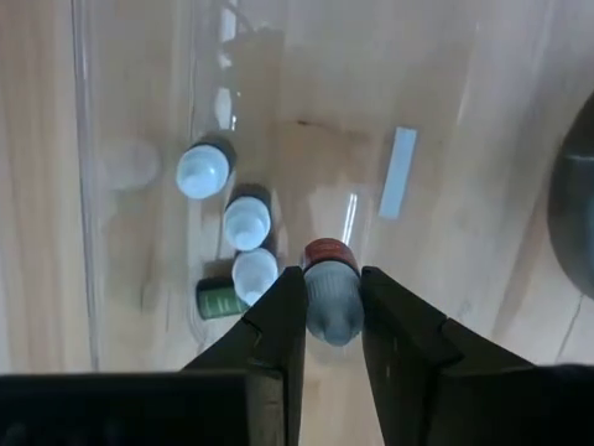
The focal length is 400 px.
In this image, the depth of the surface at x=335, y=21 is roughly 161mm.
From the viewpoint of this photo, the surface at x=578, y=283 is 207mm away.
The camera is separated from the surface at x=288, y=224 by 188mm.
The surface at x=436, y=224 appears at a camera distance of 193mm.
From the surface at x=305, y=133 to the surface at x=288, y=224 it is 42mm.
Relative to the camera, the surface at x=305, y=133 sits at a depth of 174mm.
From the viewpoint of this photo, the surface at x=233, y=196 is 181mm away.
The distance between the lens and the surface at x=571, y=143 is 184mm.
